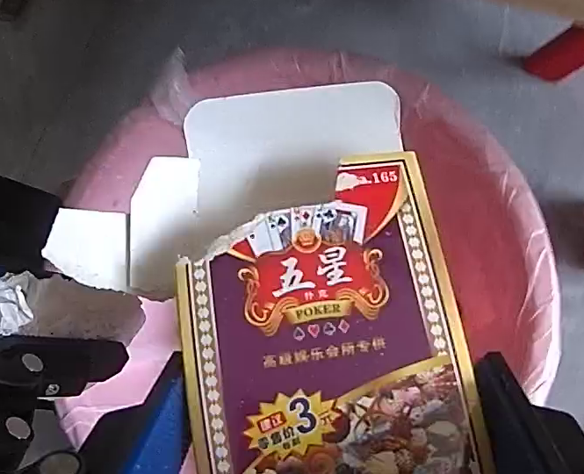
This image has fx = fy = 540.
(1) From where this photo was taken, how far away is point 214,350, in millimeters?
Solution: 108
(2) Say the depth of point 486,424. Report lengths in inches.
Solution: 3.9
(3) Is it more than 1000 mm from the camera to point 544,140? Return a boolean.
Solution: false
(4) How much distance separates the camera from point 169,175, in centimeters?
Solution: 13.6
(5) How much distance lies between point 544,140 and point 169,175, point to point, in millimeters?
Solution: 460
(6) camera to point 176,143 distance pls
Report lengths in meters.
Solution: 0.305
